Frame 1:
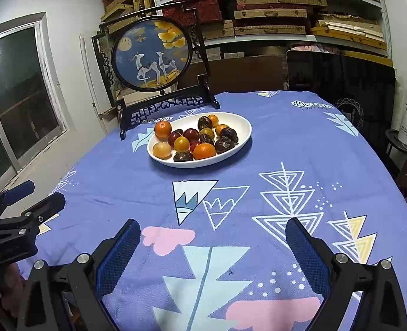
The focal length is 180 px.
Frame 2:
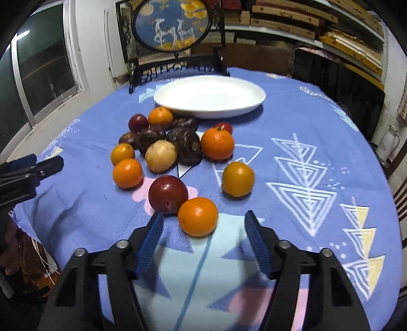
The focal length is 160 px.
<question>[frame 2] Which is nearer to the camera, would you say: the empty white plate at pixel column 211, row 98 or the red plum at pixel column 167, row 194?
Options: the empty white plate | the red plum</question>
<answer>the red plum</answer>
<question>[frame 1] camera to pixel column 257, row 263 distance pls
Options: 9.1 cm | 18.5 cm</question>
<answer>18.5 cm</answer>
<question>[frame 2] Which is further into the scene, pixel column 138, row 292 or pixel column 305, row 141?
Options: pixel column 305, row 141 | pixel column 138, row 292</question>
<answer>pixel column 305, row 141</answer>
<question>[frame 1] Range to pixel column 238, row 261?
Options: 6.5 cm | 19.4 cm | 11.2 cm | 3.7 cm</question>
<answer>19.4 cm</answer>
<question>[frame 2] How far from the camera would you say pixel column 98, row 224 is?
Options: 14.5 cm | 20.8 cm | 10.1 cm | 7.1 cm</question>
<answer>14.5 cm</answer>
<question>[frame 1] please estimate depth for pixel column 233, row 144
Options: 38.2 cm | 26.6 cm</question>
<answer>38.2 cm</answer>
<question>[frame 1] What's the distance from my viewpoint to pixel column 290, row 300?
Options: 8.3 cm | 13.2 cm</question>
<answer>13.2 cm</answer>
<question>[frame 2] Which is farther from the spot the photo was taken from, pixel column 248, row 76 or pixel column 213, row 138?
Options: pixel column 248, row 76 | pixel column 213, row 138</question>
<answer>pixel column 248, row 76</answer>
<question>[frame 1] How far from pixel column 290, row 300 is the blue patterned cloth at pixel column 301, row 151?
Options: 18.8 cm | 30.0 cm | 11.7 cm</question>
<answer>30.0 cm</answer>
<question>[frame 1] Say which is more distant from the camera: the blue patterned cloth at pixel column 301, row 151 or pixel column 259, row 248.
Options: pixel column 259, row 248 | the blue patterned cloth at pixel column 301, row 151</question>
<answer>the blue patterned cloth at pixel column 301, row 151</answer>
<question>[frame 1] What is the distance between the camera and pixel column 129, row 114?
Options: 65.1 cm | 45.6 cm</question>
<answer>65.1 cm</answer>
